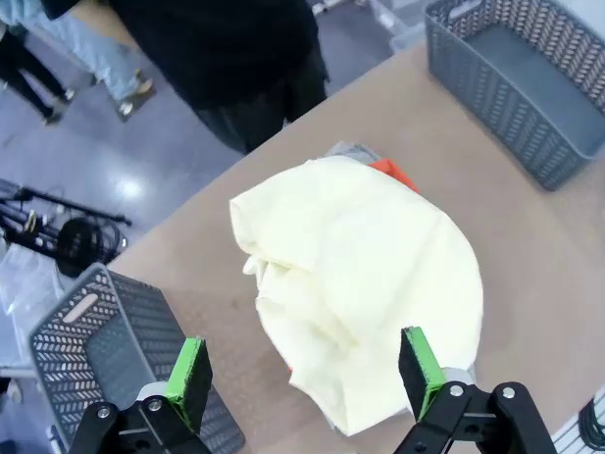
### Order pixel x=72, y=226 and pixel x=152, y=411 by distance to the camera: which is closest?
Pixel x=152, y=411

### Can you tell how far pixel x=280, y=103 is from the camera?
76.1 centimeters

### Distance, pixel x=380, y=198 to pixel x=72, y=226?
201.4 centimeters

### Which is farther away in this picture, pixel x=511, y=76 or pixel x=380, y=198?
Pixel x=511, y=76

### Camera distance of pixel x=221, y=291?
48.9 centimeters

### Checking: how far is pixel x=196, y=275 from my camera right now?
50.6 centimeters

